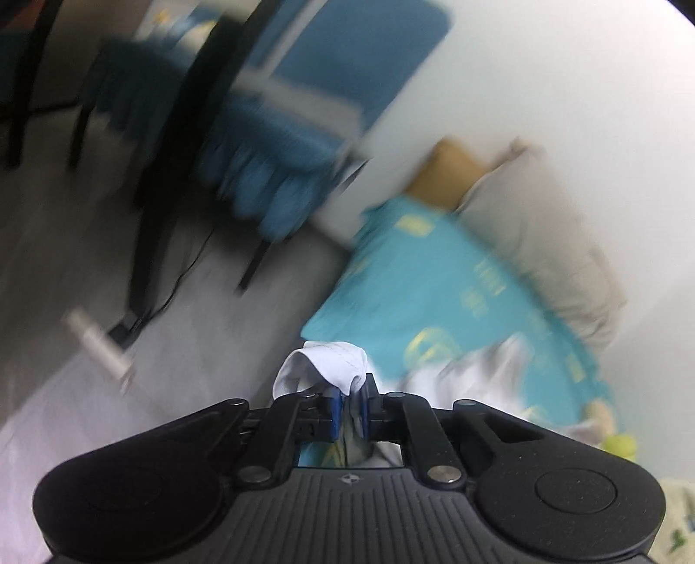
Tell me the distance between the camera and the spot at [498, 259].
763 millimeters from the camera.
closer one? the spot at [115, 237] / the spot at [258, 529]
Pretty sure it's the spot at [258, 529].
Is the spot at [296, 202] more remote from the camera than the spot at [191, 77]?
Yep
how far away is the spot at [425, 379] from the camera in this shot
Close to 278 millimeters.
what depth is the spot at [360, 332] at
That's 323 millimeters.
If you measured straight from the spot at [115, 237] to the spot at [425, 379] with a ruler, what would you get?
Best guess: 755 millimeters.
